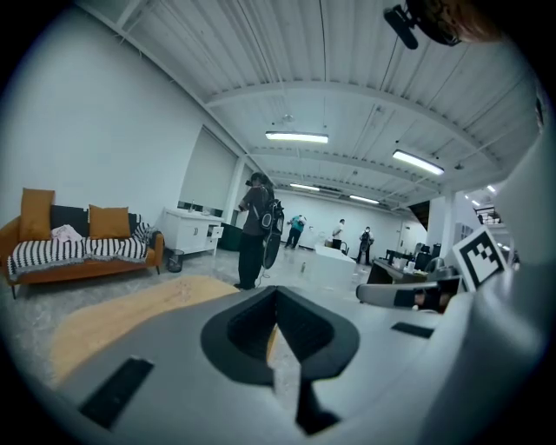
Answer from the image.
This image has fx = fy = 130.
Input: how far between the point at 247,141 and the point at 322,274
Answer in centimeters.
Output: 356.2
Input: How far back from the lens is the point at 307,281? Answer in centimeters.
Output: 228.5
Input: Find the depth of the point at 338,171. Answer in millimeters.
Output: 3667
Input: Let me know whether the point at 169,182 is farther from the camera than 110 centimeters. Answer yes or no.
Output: yes
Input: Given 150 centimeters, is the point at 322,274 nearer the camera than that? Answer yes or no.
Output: no
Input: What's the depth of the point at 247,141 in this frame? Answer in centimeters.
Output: 306.8
